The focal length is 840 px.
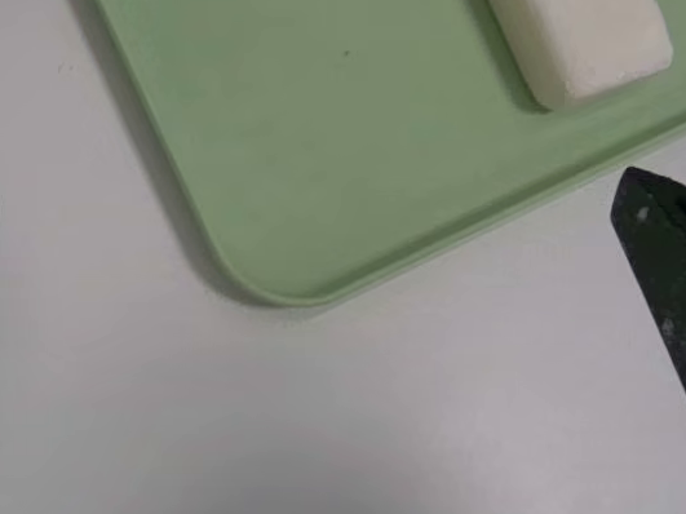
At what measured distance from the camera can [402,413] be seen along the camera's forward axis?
1.033 feet

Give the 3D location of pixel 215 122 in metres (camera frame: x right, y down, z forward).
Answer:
(-0.049, -0.051, 0.309)

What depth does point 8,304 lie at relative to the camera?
0.27 m

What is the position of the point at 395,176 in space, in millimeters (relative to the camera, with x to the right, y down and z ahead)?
(20, -32, 331)

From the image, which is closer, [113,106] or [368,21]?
[113,106]

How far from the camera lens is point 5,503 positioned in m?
0.26

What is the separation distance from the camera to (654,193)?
11.8 centimetres

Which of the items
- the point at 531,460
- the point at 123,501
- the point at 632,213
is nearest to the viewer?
the point at 632,213

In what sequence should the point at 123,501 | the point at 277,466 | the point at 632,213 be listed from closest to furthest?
the point at 632,213, the point at 123,501, the point at 277,466

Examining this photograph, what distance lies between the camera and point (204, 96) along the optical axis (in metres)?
0.31

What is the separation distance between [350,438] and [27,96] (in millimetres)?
170

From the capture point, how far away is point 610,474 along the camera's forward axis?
1.115ft

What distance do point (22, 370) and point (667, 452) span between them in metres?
0.25

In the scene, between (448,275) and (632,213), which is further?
(448,275)

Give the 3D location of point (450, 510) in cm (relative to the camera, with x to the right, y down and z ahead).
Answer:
(3.8, 9.2, 31.4)

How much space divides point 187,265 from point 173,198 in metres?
0.03

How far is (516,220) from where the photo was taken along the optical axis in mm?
348

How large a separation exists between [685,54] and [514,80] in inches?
3.57

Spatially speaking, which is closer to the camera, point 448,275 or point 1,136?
point 1,136

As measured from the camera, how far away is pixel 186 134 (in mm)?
304

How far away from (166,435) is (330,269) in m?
0.09

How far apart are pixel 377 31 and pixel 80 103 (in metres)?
0.12

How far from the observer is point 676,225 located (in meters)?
0.11
